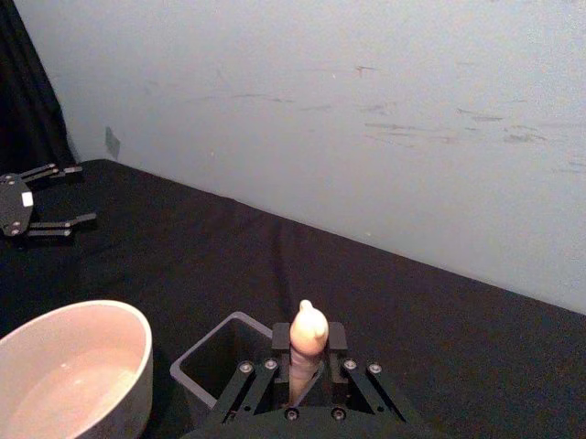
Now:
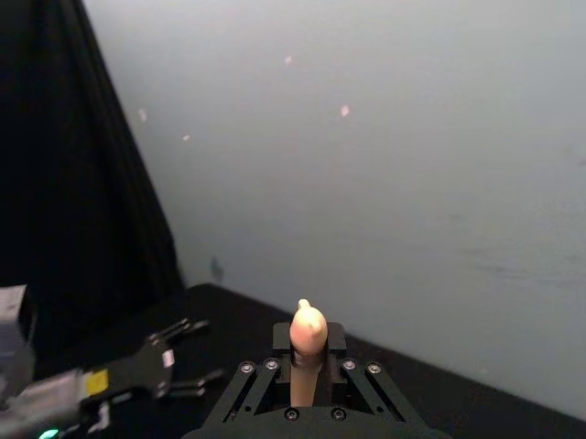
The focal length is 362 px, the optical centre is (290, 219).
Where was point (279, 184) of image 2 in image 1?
[179, 30]
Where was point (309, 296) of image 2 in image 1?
[210, 167]
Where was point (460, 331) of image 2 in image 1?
[350, 194]
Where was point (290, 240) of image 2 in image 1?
[191, 102]
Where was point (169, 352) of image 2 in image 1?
[29, 194]
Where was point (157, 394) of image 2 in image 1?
[9, 232]
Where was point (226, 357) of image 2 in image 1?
[115, 224]
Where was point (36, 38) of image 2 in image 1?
out of view
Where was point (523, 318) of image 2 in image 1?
[407, 177]
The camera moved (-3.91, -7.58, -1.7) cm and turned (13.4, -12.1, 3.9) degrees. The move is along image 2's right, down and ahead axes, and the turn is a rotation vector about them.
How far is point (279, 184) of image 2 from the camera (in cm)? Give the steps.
Same point in image 1: (179, 30)
Lens distortion: small
Without the rotation = (179, 30) rotated by (-13.4, 12.1, -3.9) degrees = (256, 137)
Shift in y = 137 - 184 = -47 px
Pixels from centre = 137 - 219 = -82 px
Depth = (focal length * move down - pixels from centre * move ahead) / shift = (362 * (-7.58) - (-82) * (-1.7)) / (-47) = (-2743.96 - 139.4) / (-47) = -2883.36 / (-47) = 61.3 cm
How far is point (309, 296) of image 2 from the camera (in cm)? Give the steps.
Same point in image 1: (210, 167)
Lens distortion: small
Without the rotation = (210, 167) rotated by (-13.4, 12.1, -3.9) degrees = (288, 255)
Shift in y = 255 - 296 = -41 px
Pixels from centre = 255 - 219 = 36 px
Depth = (focal length * move down - pixels from centre * move ahead) / shift = (362 * (-7.58) - 36 * (-1.7)) / (-41) = (-2743.96 - (-61.2)) / (-41) = -2682.76 / (-41) = 65.4 cm
